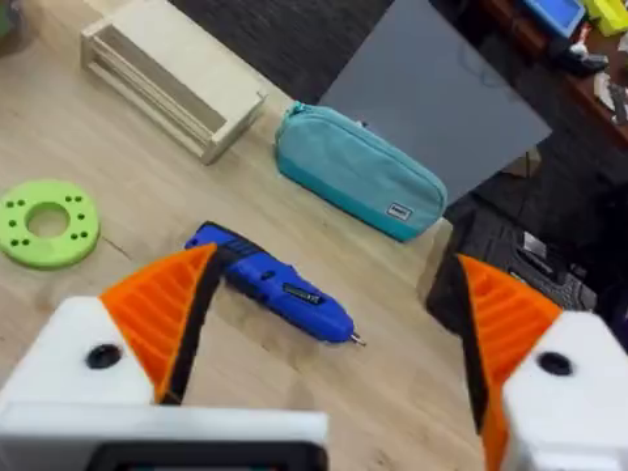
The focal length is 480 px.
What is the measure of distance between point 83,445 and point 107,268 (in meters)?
0.416

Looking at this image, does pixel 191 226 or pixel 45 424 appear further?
pixel 191 226

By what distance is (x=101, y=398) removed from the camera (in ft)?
0.355

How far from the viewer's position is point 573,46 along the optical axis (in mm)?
1197

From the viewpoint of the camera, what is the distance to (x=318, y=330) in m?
0.522

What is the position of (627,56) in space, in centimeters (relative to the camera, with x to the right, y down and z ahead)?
(94.8, -54.2, 143.1)

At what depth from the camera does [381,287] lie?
0.614m

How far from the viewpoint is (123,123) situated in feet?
1.803

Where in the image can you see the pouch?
(360,170)

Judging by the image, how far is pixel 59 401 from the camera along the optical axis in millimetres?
106

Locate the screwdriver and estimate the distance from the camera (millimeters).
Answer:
(272, 295), 507 millimeters

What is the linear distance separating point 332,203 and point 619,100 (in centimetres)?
110.3

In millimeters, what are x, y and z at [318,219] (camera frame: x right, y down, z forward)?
(6, -21, 613)

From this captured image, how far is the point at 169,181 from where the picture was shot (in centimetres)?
54.6

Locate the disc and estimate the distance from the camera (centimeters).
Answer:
(47, 224), 47.0 centimeters

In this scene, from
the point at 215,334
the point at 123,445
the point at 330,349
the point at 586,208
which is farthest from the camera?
the point at 586,208

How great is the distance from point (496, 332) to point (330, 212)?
49.3 cm

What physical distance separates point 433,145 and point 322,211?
1175 mm

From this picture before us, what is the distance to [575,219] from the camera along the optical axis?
2435mm

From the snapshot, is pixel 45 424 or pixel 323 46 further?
pixel 323 46
